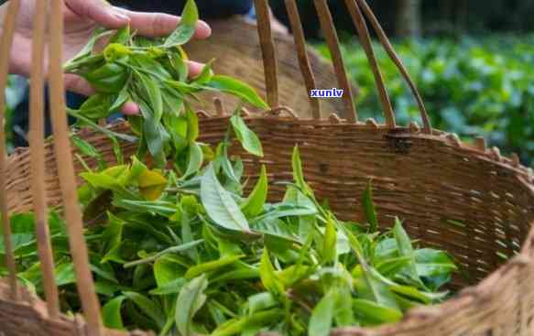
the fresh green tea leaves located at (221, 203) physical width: 24 millimetres
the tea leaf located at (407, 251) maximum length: 65 millimetres
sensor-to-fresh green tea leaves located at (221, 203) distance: 1001 millimetres
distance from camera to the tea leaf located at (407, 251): 999 millimetres
